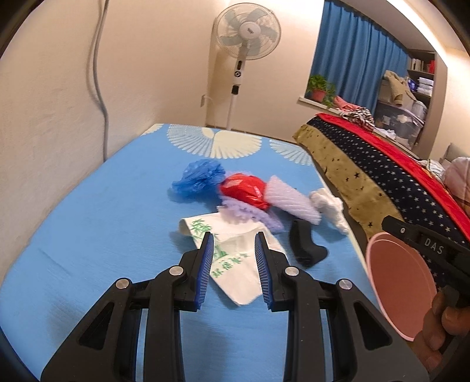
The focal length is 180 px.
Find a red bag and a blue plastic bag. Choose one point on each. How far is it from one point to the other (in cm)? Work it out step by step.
Red bag: pixel (247, 189), depth ≈ 23.0 cm
Blue plastic bag: pixel (203, 175), depth ≈ 25.2 cm
Difference in the image plane ≈ 6.3 cm
Depth difference = 25.2 − 23.0 = 2.2 cm
Distance = √(difference in the image plane² + depth difference²) = √(6.3² + 2.2²) = 6.7 cm
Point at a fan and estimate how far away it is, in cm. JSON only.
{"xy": [255, 40], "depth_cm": 85.7}
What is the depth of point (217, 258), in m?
0.18
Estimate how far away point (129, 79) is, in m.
0.30
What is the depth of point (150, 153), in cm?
35.2
